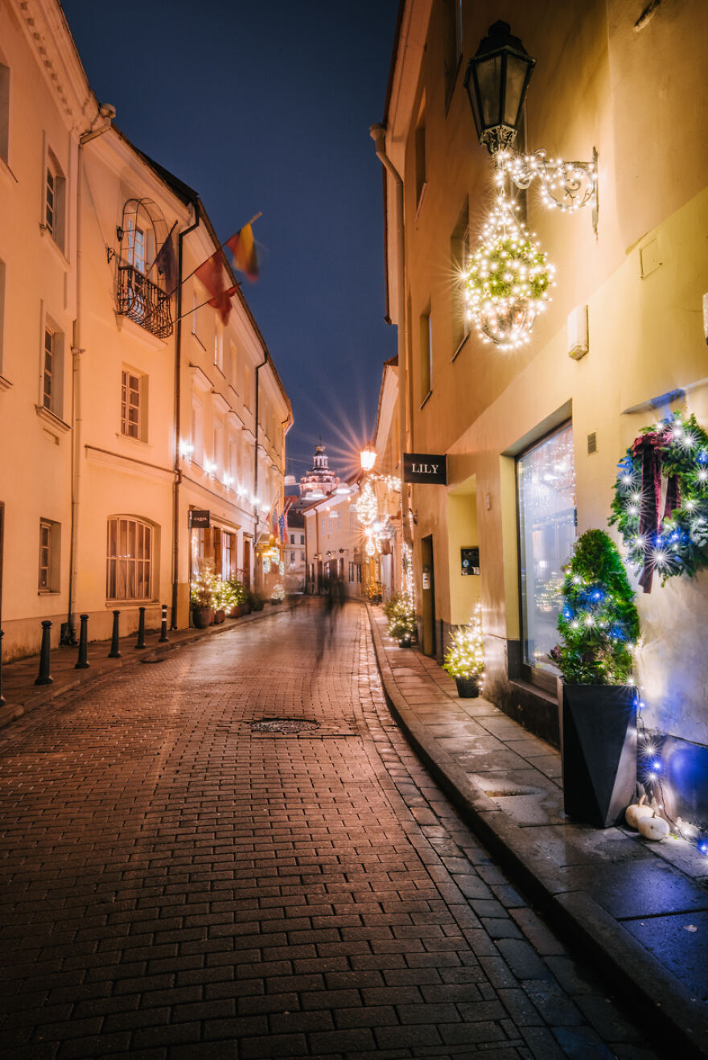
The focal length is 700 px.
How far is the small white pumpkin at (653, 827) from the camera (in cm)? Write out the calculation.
Opposite edges: (638, 828), (669, 828)
Real size ~ 18.2 cm
Size in the image = 669 - 638 = 31 px
Depth = focal length * real size / size in the image = 700 * 18.2 / 31 = 411.0 cm
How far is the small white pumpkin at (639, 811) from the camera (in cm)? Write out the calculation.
Opposite edges: (626, 823), (648, 804)
Real size ~ 17.6 cm
Size in the image = sqrt((648 - 626)**2 + (823 - 804)**2) = 29 px
Depth = focal length * real size / size in the image = 700 * 17.6 / 29 = 424.8 cm
